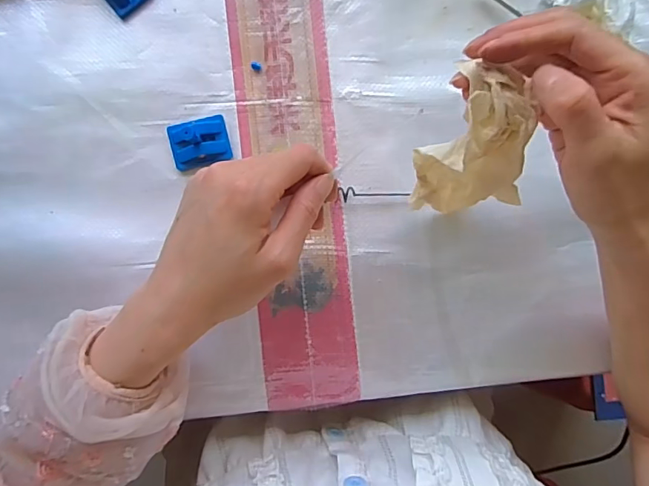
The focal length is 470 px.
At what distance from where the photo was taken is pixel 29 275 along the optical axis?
13.92 inches

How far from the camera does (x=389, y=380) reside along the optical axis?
1.247 ft

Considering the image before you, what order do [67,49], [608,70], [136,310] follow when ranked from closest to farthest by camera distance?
[608,70] < [136,310] < [67,49]

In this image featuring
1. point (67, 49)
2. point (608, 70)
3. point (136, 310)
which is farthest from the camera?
point (67, 49)

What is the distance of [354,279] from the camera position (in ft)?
1.22

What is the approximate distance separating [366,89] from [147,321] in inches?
9.32

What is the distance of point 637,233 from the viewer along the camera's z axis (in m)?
0.27

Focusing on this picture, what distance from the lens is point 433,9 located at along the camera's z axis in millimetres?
372

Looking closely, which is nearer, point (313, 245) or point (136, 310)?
point (136, 310)

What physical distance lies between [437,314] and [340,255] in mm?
93

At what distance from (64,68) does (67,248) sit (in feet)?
0.45

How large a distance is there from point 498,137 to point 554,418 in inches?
44.90

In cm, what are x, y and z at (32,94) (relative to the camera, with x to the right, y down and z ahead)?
(-22.3, -11.3, 35.1)

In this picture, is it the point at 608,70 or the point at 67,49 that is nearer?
the point at 608,70

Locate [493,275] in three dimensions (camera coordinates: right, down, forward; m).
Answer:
(0.138, 0.027, 0.389)

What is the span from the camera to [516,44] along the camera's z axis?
249mm

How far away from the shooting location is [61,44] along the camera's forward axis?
35.2cm

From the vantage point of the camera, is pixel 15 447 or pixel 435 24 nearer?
pixel 15 447

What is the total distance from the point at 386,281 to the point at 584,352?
178mm

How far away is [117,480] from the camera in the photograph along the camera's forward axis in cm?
29.5

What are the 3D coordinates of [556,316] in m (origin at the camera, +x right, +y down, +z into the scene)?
(0.192, 0.061, 0.398)

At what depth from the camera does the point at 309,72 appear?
0.36m

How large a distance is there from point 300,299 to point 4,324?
8.99 inches
